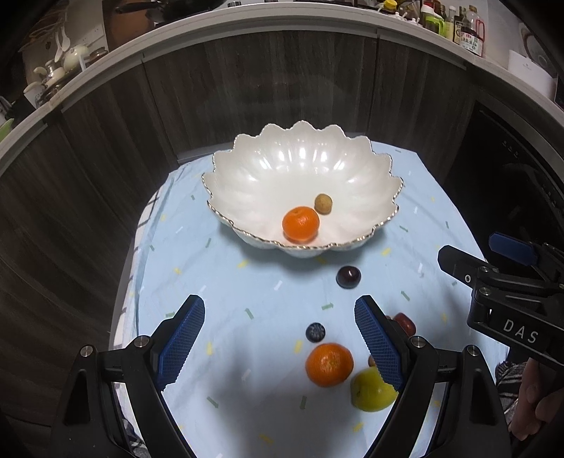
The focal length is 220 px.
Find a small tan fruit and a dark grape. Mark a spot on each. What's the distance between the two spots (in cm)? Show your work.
Small tan fruit: pixel (323, 203), depth ~ 29.8 cm
Dark grape: pixel (348, 277), depth ~ 23.7 cm
Gap in the image plane ~ 9.5 cm
Depth gap = 29.8 - 23.7 = 6.1 cm
Distance = sqrt(gap in the image plane**2 + depth gap**2) = sqrt(9.5**2 + 6.1**2) = 11.3 cm
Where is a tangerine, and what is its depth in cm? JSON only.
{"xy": [300, 224], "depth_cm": 25.8}
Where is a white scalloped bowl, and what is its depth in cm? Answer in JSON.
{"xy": [353, 169], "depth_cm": 34.9}
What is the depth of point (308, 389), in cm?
18.1
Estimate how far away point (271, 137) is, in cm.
36.8
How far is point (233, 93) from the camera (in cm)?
44.7
